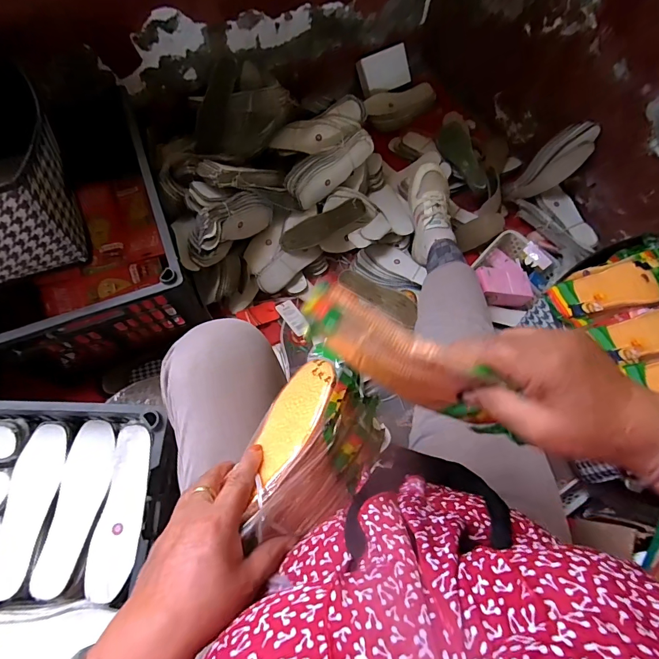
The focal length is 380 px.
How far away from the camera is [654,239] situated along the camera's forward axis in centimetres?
65.9

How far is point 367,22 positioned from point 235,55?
41.8 centimetres

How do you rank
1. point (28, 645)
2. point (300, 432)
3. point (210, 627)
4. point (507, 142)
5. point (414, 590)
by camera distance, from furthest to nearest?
point (507, 142) > point (28, 645) > point (300, 432) > point (210, 627) > point (414, 590)

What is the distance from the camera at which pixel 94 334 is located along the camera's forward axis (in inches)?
28.04

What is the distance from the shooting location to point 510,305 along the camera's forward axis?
2.684 ft

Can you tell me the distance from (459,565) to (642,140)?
1047 mm

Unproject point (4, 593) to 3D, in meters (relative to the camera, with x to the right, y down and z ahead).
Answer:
(-0.439, 0.356, 0.517)

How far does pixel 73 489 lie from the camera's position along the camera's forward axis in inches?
21.97

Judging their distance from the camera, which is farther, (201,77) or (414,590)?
(201,77)

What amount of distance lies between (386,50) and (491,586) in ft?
4.511

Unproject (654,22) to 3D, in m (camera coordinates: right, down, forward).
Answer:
(0.619, -0.586, 0.730)

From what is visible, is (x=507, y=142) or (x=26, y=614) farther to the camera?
(x=507, y=142)

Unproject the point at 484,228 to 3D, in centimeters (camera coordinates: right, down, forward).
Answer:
(38.3, -24.9, 94.4)

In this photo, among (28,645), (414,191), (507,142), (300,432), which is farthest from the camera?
(507,142)

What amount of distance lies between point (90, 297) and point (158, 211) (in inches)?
12.12

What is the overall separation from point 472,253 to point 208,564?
94.4cm

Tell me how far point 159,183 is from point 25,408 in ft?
1.520

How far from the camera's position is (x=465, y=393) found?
28.4 cm

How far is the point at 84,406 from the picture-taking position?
55.7 cm

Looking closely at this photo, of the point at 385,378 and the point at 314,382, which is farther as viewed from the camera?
the point at 314,382

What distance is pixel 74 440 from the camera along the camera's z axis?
1.911ft

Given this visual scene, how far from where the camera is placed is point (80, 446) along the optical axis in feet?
1.901

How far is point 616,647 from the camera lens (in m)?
0.173
